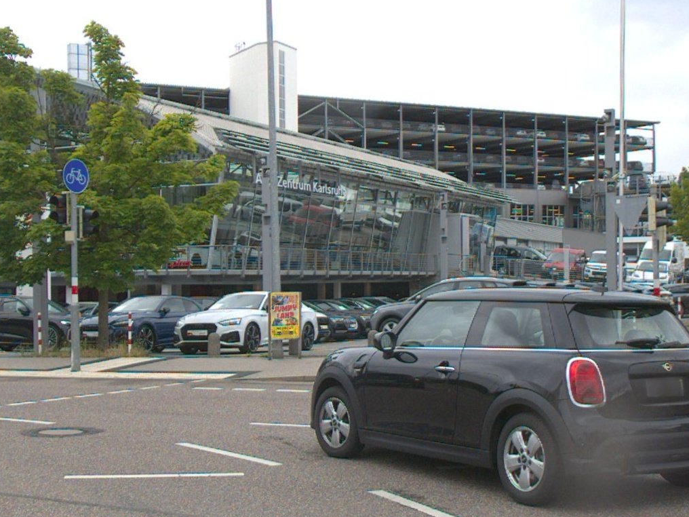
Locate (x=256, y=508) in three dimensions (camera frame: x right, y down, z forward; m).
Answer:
(-0.59, 1.59, 7.24)

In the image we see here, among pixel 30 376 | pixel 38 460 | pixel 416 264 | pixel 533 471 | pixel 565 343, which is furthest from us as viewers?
pixel 416 264

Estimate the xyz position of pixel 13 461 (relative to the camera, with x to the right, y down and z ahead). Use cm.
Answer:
(-283, 165, 922)

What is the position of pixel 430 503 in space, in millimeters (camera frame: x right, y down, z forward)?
(586, 1607, 7538)

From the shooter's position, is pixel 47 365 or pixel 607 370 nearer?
pixel 607 370

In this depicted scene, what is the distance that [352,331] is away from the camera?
41.8m

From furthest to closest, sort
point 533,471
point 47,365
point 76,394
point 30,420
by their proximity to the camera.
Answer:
point 47,365
point 76,394
point 30,420
point 533,471

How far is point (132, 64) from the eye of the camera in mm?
23278

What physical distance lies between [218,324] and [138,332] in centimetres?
232

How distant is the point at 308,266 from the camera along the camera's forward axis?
2057 inches

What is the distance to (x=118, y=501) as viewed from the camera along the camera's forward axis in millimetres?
7461

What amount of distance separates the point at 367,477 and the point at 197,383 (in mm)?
9582

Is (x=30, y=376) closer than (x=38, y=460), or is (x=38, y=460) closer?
(x=38, y=460)

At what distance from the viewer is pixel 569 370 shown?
725cm

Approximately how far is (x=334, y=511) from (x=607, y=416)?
5.99 ft

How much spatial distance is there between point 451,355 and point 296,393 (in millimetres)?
7720

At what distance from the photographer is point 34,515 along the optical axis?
6.95m

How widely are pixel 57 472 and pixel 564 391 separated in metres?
4.12

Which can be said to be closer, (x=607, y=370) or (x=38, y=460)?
(x=607, y=370)

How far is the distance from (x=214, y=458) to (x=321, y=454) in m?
0.98

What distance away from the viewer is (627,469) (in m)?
6.80

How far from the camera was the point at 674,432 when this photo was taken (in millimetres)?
6949

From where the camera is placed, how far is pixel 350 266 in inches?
2037
